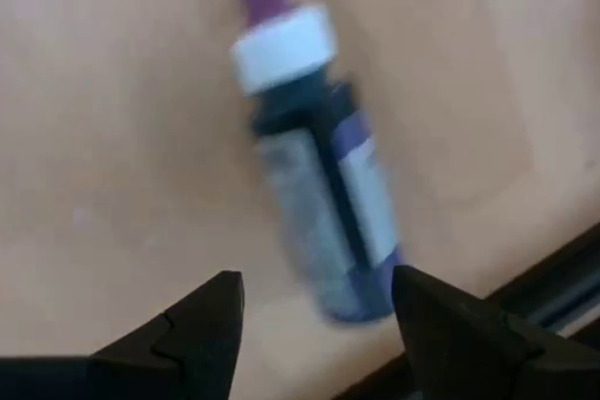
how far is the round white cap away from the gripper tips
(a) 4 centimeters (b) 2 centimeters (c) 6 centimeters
c
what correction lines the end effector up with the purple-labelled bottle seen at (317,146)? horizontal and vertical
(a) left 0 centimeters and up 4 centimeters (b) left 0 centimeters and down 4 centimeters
a
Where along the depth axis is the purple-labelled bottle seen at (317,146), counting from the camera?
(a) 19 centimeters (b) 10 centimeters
b
